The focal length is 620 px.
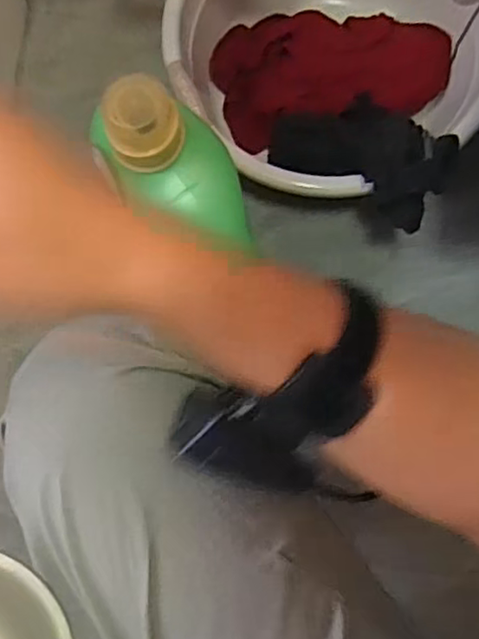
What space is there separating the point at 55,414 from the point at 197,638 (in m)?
0.139

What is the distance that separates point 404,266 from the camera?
822 millimetres

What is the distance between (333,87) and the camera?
33.62 inches

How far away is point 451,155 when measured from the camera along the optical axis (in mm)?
619

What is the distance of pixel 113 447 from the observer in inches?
12.29

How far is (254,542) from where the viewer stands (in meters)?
0.323

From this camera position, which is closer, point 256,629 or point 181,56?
point 256,629

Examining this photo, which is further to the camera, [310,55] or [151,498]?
[310,55]

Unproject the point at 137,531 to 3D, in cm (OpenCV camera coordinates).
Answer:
(-5.2, 10.8, 30.9)

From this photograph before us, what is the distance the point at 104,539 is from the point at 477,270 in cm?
63.4

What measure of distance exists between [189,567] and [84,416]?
94mm

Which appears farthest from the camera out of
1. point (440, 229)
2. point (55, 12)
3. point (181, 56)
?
point (55, 12)

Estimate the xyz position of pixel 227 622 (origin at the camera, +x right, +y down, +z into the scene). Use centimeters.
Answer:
(-0.6, 15.7, 31.4)

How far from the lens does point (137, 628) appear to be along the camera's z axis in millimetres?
326

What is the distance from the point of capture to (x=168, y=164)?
1.766 feet

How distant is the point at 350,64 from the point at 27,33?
45.5 cm

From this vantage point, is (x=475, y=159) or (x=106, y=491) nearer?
(x=106, y=491)

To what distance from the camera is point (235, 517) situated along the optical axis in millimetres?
323

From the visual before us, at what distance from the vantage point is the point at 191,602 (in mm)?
313

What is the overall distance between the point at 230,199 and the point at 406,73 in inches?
16.06

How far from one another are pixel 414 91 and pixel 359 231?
195mm

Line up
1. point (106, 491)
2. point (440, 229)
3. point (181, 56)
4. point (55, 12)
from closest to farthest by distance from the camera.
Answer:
point (106, 491), point (181, 56), point (440, 229), point (55, 12)

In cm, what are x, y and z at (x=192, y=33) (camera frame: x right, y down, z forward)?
(-5.7, -34.2, 76.7)
